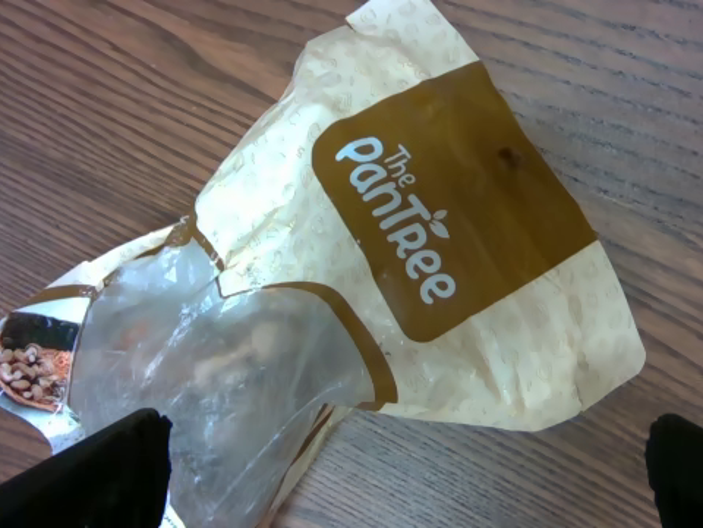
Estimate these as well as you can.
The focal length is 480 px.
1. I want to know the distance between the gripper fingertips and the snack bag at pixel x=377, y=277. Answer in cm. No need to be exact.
5 cm
